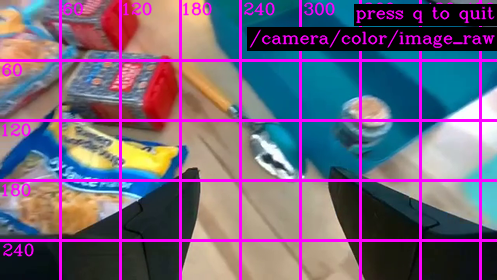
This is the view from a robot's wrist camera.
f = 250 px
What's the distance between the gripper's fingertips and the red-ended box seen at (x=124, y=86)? Estimated at 180mm.
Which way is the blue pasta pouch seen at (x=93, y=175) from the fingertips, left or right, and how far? 129mm left or so.
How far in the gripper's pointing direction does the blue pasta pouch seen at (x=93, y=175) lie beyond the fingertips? 75mm along the approach axis.
